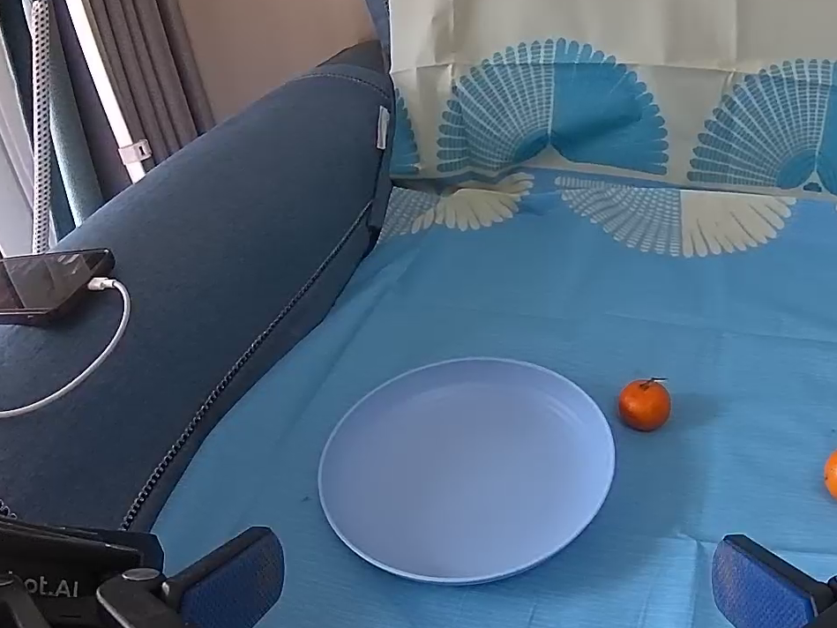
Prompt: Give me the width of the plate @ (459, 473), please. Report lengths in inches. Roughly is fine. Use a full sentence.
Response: For the plate @ (459, 473), the width is 8 inches.

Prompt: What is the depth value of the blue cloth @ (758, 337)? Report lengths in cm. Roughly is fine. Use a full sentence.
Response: The depth of the blue cloth @ (758, 337) is 52 centimetres.

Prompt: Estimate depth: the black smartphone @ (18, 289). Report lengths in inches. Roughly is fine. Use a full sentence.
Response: The camera sees the black smartphone @ (18, 289) at a depth of 16 inches.

